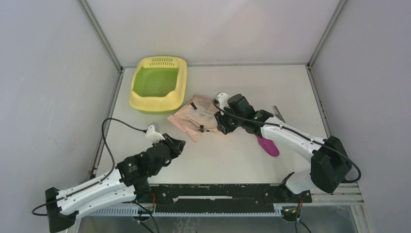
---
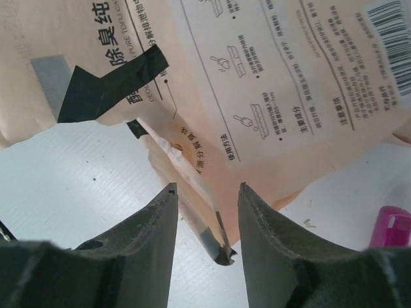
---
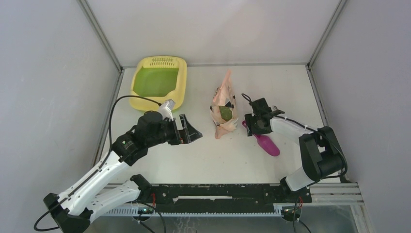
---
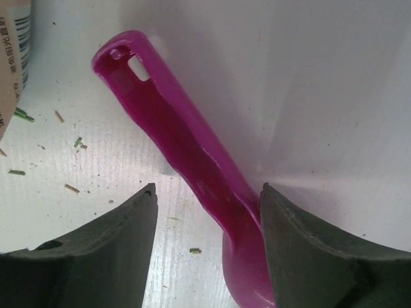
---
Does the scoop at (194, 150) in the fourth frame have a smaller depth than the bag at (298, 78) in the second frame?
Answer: yep
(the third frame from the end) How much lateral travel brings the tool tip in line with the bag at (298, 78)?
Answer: right: 0.059 m
